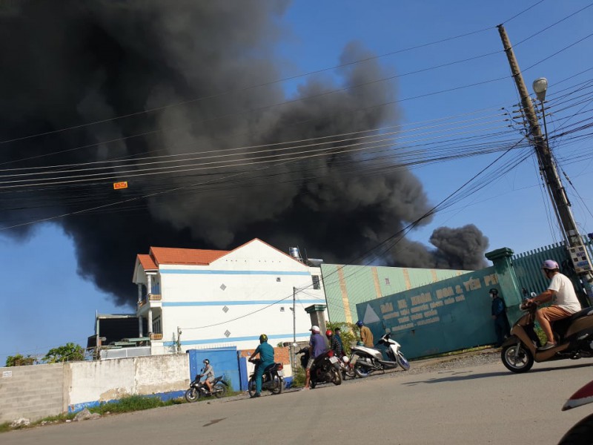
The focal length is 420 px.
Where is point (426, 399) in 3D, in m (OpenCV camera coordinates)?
(1.38, 1.87, 4.44)

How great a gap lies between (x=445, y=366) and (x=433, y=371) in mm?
845

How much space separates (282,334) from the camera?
33500 millimetres

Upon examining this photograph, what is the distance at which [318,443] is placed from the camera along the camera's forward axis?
10.6 feet

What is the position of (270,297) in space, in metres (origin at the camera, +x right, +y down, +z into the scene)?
(-2.07, 6.04, 34.06)

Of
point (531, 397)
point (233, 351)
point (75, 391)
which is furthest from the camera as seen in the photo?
point (233, 351)

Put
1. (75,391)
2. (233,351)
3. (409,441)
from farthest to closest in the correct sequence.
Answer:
(233,351), (75,391), (409,441)

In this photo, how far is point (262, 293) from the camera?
111 ft

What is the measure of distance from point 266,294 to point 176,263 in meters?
7.77

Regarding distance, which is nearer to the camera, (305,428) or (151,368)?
(305,428)

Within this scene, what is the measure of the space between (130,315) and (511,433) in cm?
3209

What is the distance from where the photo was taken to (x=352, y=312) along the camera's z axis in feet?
117

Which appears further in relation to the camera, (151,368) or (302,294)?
(302,294)

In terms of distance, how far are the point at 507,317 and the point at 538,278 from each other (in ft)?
3.71

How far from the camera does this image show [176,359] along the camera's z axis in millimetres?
16984

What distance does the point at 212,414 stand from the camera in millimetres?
6285

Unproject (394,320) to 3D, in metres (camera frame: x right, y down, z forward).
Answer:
(3.12, 3.09, 13.33)

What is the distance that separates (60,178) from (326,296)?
26547 millimetres

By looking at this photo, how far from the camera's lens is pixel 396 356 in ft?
31.4

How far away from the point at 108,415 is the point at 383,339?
6885 millimetres

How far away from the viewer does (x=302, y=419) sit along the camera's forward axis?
4422 millimetres

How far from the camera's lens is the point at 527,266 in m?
9.71

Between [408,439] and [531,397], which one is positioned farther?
[531,397]
